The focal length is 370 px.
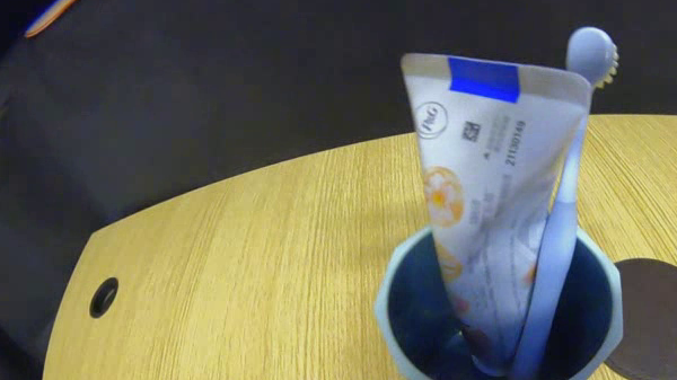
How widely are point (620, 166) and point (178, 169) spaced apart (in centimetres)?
44.0

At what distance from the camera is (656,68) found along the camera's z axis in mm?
237

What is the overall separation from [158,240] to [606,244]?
0.444 m

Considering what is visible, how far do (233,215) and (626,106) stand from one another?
0.429 metres

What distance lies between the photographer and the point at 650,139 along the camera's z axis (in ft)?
0.885

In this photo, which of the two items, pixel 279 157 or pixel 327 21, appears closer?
pixel 327 21

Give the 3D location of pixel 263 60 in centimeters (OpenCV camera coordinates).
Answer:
(-6.9, -12.3, 28.0)

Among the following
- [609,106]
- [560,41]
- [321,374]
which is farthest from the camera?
[609,106]

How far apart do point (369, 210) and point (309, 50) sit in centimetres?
16.0

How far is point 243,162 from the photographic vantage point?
0.375 m

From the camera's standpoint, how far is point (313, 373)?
7.89 inches

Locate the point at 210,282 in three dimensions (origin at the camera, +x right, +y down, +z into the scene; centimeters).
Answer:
(-11.8, 8.3, 30.1)

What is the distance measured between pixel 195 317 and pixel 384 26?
0.297 metres

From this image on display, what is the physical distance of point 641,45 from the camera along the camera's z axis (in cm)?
22.1

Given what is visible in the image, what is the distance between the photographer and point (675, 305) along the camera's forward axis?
13.9cm

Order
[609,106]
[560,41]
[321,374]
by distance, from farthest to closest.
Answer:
1. [609,106]
2. [560,41]
3. [321,374]

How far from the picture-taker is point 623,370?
0.126 meters

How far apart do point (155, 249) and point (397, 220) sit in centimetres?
28.4

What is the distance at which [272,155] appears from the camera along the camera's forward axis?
1.212 feet

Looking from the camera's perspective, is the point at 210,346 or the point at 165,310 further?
the point at 165,310

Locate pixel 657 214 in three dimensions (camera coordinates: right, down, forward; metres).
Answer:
(0.240, 0.005, 0.199)

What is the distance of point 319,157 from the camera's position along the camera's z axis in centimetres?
37.9

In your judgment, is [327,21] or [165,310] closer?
[327,21]
